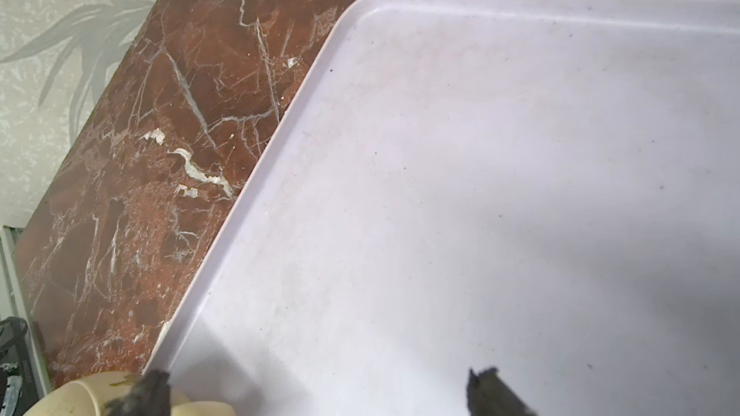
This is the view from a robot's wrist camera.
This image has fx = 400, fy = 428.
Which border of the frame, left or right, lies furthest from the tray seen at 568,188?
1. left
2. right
1.
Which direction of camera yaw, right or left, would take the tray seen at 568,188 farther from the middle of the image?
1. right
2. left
2.
